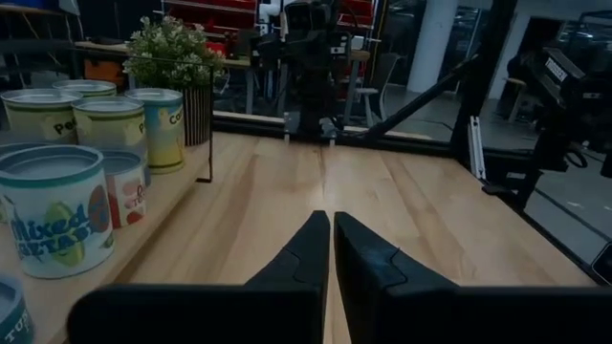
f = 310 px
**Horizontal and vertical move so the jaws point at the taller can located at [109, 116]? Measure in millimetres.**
left: 214, up: 5

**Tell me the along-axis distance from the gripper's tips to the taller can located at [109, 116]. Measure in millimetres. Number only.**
219

